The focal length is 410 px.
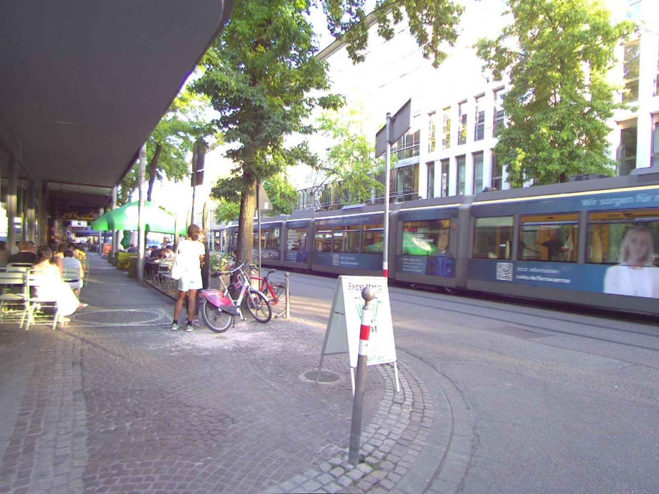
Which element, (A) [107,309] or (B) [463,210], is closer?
(A) [107,309]

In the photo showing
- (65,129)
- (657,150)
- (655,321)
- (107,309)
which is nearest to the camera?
(107,309)

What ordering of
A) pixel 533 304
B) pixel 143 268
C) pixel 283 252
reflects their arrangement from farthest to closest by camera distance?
pixel 283 252 > pixel 143 268 > pixel 533 304

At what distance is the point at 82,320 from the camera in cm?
654

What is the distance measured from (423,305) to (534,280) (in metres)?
3.30

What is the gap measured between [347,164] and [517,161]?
13.7 m

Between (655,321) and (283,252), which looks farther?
(283,252)

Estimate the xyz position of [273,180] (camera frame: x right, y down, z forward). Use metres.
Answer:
(-5.61, -6.37, 40.66)

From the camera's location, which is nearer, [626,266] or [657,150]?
[626,266]

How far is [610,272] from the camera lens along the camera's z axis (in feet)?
31.9

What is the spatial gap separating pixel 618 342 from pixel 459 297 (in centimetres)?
544

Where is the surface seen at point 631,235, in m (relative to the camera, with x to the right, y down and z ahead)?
(6.90, -0.26, 9.48)

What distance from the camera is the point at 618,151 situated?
20338mm

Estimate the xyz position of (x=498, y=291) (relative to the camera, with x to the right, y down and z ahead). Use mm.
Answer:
(5746, 1467, 13982)

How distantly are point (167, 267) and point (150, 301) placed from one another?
347 centimetres

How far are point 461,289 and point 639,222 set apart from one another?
5648mm

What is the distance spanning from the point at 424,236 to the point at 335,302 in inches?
429

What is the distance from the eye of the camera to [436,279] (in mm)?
14167

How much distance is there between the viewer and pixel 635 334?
7.65m

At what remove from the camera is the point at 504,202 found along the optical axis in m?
12.1

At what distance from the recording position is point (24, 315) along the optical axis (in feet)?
20.0

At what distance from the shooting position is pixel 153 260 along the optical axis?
555 inches

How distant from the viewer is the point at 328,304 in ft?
14.2
